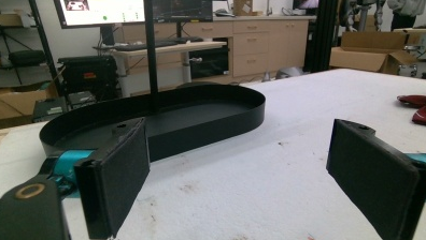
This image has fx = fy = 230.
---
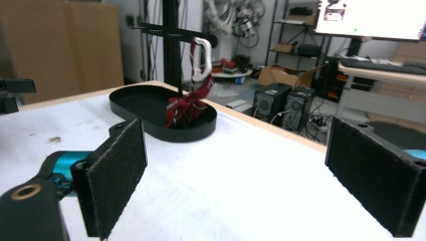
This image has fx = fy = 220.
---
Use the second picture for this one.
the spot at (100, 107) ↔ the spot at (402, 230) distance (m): 0.6
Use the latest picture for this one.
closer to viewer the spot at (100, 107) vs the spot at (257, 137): spot at (257, 137)
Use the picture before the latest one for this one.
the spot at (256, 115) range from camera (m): 0.3
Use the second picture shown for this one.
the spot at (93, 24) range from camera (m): 1.7
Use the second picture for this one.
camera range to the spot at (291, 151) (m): 0.4
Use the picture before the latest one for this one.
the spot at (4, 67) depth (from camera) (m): 2.4
